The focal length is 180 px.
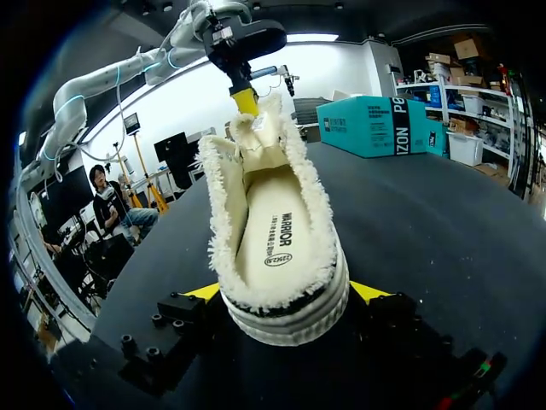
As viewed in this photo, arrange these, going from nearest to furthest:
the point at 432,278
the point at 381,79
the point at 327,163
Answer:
the point at 432,278, the point at 327,163, the point at 381,79

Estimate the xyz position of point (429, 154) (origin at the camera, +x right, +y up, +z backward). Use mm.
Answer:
(411, 180, -363)

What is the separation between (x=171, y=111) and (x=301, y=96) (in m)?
2.561

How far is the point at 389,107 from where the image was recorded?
304mm

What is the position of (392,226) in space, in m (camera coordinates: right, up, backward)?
(0.103, -0.009, -0.150)

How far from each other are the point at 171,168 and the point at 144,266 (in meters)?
2.933

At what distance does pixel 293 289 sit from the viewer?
0.207 feet

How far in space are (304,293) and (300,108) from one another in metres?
3.219

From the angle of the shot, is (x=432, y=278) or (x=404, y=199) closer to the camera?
(x=432, y=278)

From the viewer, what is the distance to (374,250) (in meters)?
0.131

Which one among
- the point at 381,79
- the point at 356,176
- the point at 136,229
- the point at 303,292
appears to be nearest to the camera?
the point at 303,292

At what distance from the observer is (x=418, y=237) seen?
129 millimetres

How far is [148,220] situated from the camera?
154.0 cm

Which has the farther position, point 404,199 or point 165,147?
point 165,147

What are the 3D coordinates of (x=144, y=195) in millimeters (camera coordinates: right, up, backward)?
(-2631, 422, -2598)

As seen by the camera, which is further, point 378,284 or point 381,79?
point 381,79

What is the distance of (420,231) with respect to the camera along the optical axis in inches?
5.27

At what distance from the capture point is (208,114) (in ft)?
9.116

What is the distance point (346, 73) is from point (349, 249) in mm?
3769

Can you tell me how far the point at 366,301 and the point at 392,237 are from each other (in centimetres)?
8.6

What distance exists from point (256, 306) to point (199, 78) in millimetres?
3959

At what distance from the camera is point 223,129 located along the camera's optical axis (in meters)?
2.946

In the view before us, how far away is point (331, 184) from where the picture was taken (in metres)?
0.264
